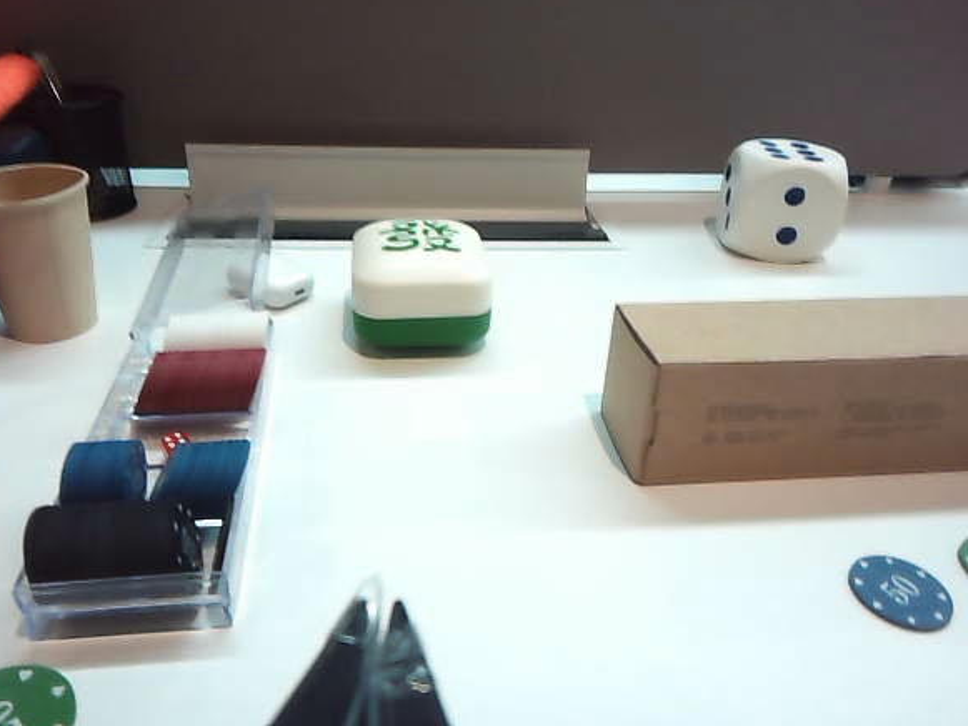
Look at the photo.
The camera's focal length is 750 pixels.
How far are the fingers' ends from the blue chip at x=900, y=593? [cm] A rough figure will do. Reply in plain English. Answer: The Euclidean distance from the gripper fingertips to the blue chip at x=900, y=593 is 30 cm.
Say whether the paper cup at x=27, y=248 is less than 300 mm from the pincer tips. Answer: No
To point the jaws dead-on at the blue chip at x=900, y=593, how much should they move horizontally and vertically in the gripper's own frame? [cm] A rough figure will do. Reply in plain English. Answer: The sideways and vertical offset from the gripper's axis to the blue chip at x=900, y=593 is 19 cm to the right and 17 cm down.
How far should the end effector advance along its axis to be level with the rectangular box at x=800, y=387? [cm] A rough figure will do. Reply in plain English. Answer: The remaining forward travel before the fingers are even with the rectangular box at x=800, y=387 is 23 cm.
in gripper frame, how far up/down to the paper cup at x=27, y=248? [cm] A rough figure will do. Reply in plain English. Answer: The gripper's vertical error to the paper cup at x=27, y=248, expressed in its own frame, is 9 cm down.
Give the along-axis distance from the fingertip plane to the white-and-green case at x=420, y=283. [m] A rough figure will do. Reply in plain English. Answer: The approach depth from the fingertips to the white-and-green case at x=420, y=283 is about 0.34 m.
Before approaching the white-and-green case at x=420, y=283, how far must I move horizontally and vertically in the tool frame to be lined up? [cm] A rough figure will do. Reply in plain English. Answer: In the gripper's own frame, pointing the fingers straight at the white-and-green case at x=420, y=283 calls for a shift of 1 cm to the left and 11 cm down.
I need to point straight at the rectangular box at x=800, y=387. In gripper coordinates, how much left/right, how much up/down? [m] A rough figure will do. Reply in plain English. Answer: The sideways and vertical offset from the gripper's axis to the rectangular box at x=800, y=387 is 0.17 m to the right and 0.11 m down.
